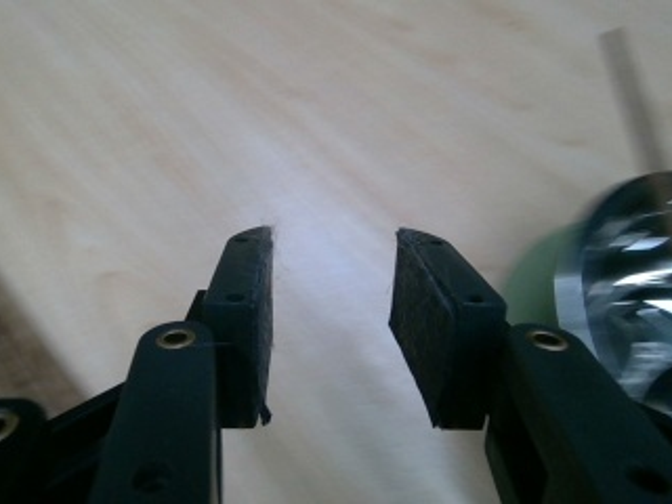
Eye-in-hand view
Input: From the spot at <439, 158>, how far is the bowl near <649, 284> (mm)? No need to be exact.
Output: 103 millimetres
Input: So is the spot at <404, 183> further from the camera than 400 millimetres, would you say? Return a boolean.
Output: False
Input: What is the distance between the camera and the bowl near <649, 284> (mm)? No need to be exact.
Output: 175 millimetres
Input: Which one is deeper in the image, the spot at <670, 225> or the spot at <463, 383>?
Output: The spot at <670, 225>
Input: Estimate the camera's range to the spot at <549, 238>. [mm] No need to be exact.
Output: 217 millimetres
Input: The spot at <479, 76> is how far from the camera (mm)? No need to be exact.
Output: 267 millimetres
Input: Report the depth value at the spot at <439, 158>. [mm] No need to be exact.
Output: 233 millimetres
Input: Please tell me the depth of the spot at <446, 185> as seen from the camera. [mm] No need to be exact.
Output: 225 millimetres
